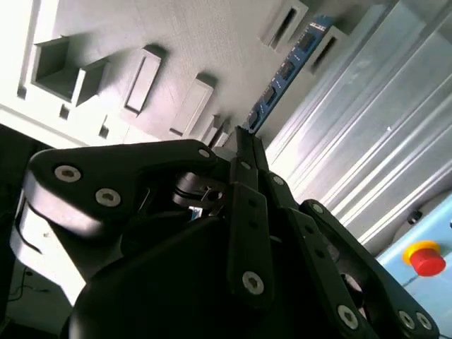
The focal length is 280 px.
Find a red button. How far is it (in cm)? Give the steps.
Location: (427, 263)
Edge pixels: (418, 250), (436, 274)
Size in the image = sqrt((436 - 418)**2 + (274 - 250)**2) = 30 px
True size ~ 2.9 cm
Distance from the camera = focal length * true size / size in the image = 280 * 2.9 / 30 = 27.1 cm
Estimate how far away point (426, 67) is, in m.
0.232
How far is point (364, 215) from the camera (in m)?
0.317
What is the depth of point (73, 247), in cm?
6.9
